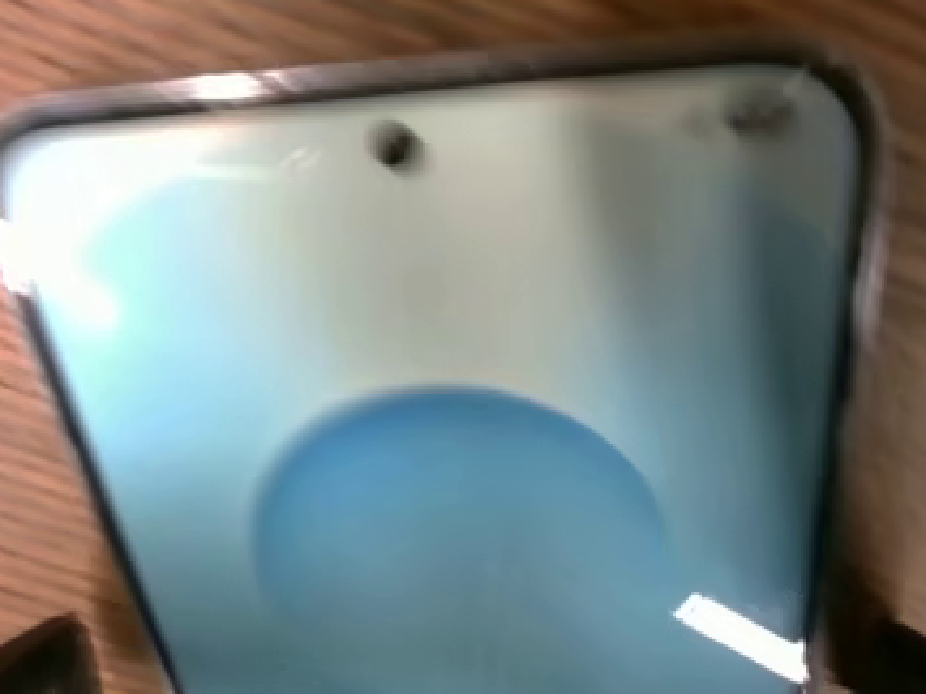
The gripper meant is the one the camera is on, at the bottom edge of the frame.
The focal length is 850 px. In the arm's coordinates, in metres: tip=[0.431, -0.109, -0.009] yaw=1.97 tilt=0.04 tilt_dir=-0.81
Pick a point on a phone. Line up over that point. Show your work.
Phone: pixel (444, 296)
Going straight down, the gripper lands at: (480, 660)
Gap right in the picture ≈ -0.004 m
Gap up in the picture ≈ 0.045 m
Picture right, in the arm's axes = (cos(yaw), sin(yaw)) = (cos(1.97), sin(1.97)) = (-0.389, 0.921)
Picture up, in the arm's axes = (-sin(yaw), cos(yaw)) = (-0.921, -0.389)
Move = gap right × picture right + gap up × picture up = -0.004 × (-0.389, 0.921) + 0.045 × (-0.921, -0.389) = (-0.040, -0.021) m
Target = tip + move = (0.431, -0.109) + (-0.040, -0.021) = (0.391, -0.130) m
Length of the move = √((-0.040)² + (-0.021)²) = 0.045 m
Lined up already (within 0.02 m)? 0.045 ≥ 0.02, so no
